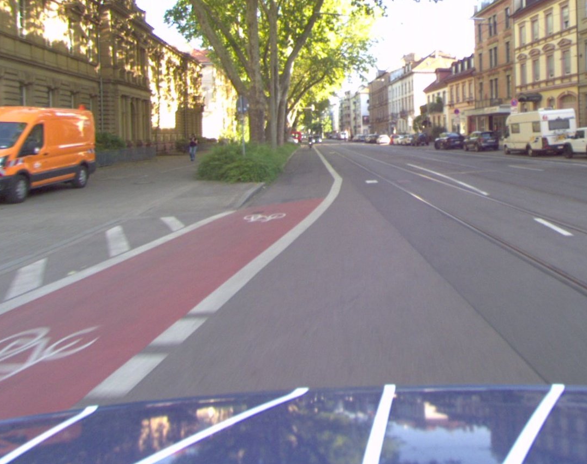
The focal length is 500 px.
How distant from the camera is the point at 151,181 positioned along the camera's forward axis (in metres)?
19.5

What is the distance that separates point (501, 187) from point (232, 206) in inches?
294

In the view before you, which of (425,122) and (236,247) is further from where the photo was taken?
(425,122)

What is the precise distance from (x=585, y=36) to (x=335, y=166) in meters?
21.8

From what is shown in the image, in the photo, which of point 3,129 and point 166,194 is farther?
point 166,194

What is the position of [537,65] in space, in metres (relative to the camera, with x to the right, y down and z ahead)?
(21.05, -14.02, 38.22)

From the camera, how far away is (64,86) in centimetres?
2859

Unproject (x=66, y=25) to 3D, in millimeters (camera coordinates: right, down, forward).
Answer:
(-12091, -11343, 28444)

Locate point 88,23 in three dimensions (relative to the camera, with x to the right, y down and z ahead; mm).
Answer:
(-12016, -12598, 31068)

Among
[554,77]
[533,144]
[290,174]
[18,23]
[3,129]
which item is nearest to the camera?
[3,129]

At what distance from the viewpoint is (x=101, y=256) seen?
8372mm

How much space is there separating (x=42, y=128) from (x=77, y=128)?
188cm

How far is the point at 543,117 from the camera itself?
85.7 feet

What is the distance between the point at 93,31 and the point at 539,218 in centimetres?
3134

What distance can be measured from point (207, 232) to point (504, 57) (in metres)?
44.4

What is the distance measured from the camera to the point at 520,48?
40.3 meters

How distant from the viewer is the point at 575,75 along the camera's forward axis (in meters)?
32.0

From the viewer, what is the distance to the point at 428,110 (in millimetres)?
68035

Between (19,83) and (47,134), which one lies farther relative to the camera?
(19,83)

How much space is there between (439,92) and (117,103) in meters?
47.6

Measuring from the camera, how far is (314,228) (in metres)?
9.21

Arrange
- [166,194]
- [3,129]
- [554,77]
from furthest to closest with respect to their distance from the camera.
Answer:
[554,77] > [166,194] > [3,129]

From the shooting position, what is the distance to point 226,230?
382 inches
